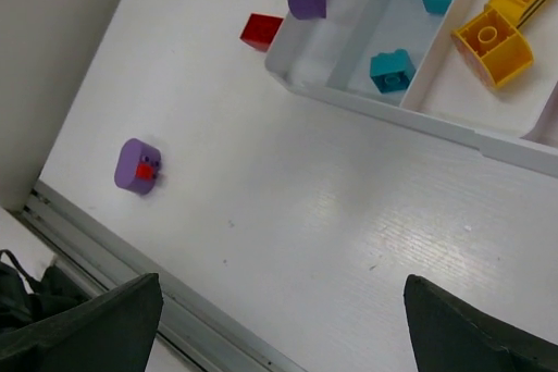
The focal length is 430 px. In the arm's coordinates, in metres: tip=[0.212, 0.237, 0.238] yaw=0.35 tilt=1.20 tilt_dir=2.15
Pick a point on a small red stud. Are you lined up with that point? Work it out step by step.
Small red stud: at (141, 170)
Going straight down, the gripper lands at: (434, 319)
Offset right in the picture ≈ -0.315 m
Offset up in the picture ≈ 0.177 m
Picture right, in the arm's axes = (cos(yaw), sin(yaw)) = (cos(0.35), sin(0.35)) = (0.939, 0.343)
Picture up, in the arm's axes = (-sin(yaw), cos(yaw)) = (-0.343, 0.939)
Move = offset right · picture right + offset up · picture up = -0.315 · (0.939, 0.343) + 0.177 · (-0.343, 0.939) = (-0.356, 0.058) m
New position = tip + move = (0.212, 0.237) + (-0.356, 0.058) = (-0.144, 0.295) m
Length of the move = √((-0.356)² + 0.058²) = 0.361 m
Lined up (within 0.02 m)? 0.361 ≥ 0.02, so no
